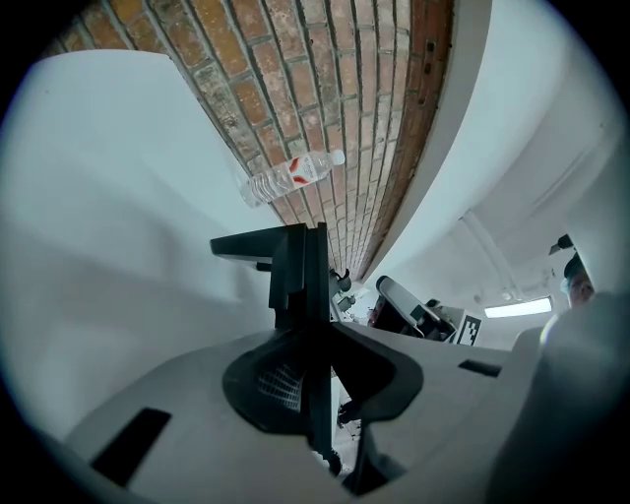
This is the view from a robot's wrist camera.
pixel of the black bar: (x=288, y=264)
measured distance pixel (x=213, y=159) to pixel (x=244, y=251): 21.2 centimeters
